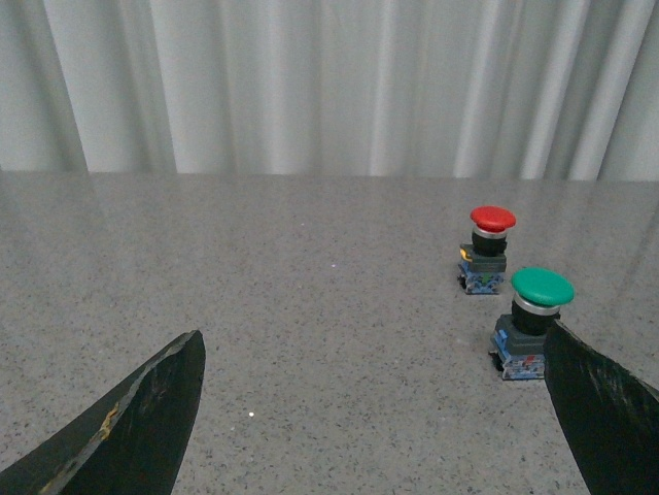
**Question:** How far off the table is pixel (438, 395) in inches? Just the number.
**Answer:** 0.0

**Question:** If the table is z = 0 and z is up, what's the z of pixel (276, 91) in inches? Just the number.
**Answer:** 5.2

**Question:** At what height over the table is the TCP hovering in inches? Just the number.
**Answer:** 6.2

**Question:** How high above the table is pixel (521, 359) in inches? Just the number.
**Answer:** 0.8

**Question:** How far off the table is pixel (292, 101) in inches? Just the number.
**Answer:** 4.6

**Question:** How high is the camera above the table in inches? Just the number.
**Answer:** 8.9

